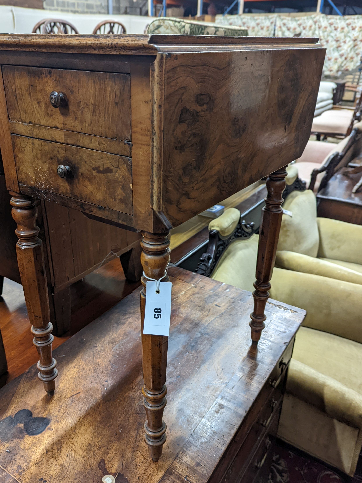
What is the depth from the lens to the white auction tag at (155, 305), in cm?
64.3
